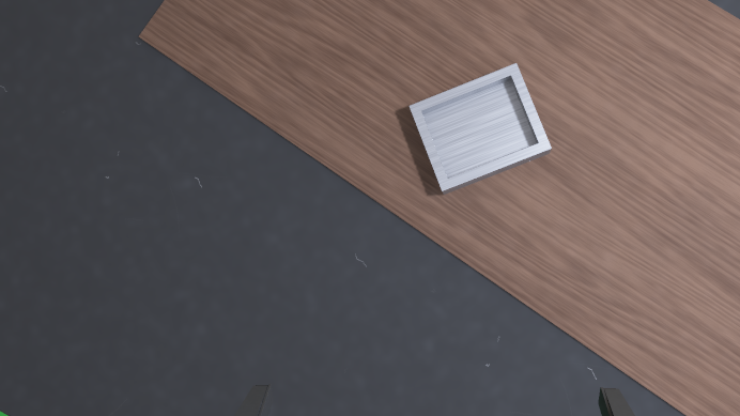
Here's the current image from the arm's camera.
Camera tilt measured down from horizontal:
78°
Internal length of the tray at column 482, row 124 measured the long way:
7.0 centimetres
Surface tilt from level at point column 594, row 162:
0°
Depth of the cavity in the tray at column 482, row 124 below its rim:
1.2 centimetres
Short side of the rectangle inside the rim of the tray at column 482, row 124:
5.4 centimetres
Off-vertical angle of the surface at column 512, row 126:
90°
